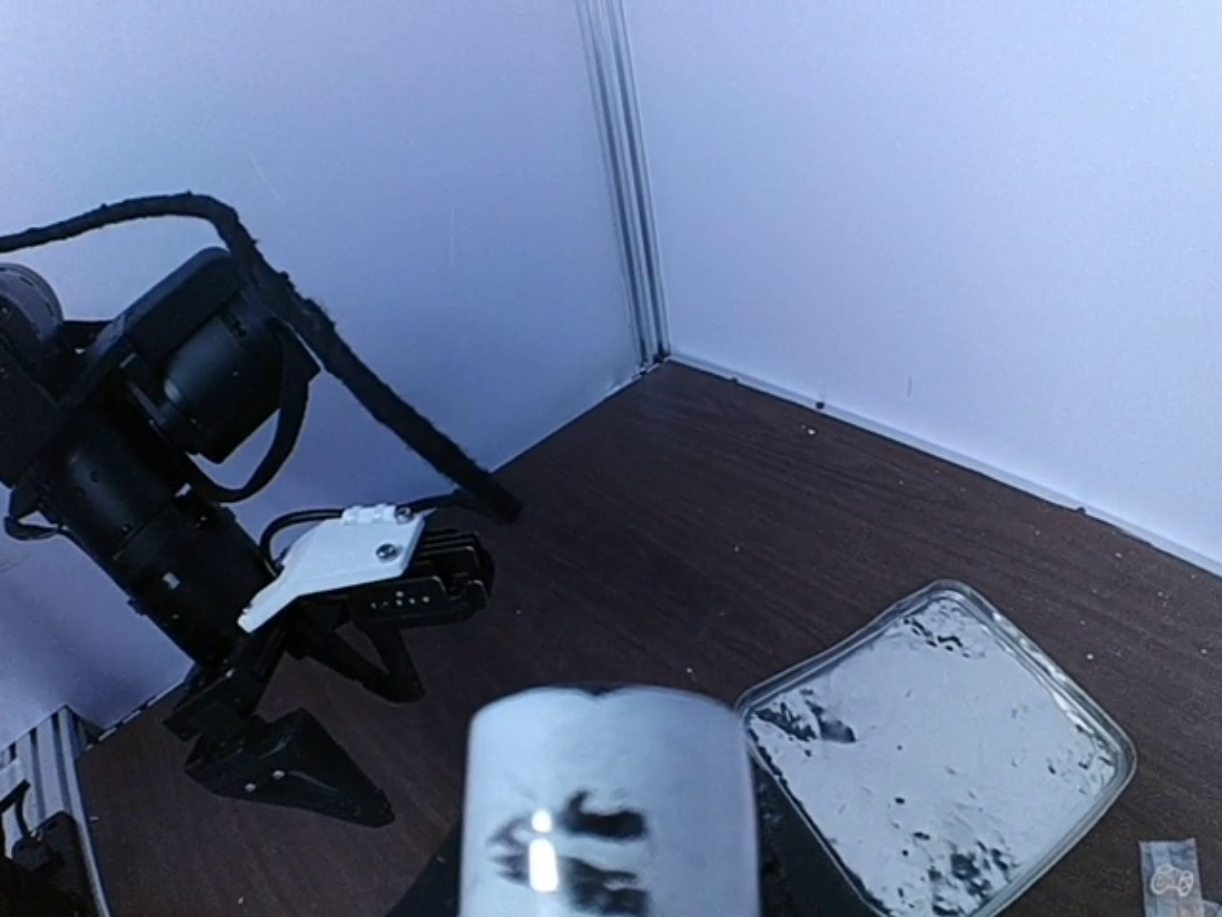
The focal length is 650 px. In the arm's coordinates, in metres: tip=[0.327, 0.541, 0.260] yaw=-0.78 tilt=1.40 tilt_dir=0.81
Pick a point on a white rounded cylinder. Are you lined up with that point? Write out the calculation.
White rounded cylinder: pixel (608, 793)
Spot straight below the gripper: (630, 800)
Error right in the picture ≈ 0.002 m
Error up in the picture ≈ -0.013 m
Picture right, in the arm's axes = (cos(yaw), sin(yaw)) = (cos(-0.78), sin(-0.78)) = (0.711, -0.703)
Picture up, in the arm's axes = (-sin(yaw), cos(yaw)) = (0.703, 0.711)
Move = error right × picture right + error up × picture up = 0.002 × (0.711, -0.703) + (-0.013) × (0.703, 0.711) = (-0.008, -0.011) m
Goal = tip + move = (0.327, 0.541) + (-0.008, -0.011) = (0.319, 0.530) m
Length of the move = √((-0.008)² + (-0.011)²) = 0.014 m
Lined up (within 0.02 m)? 0.014 < 0.02, so yes
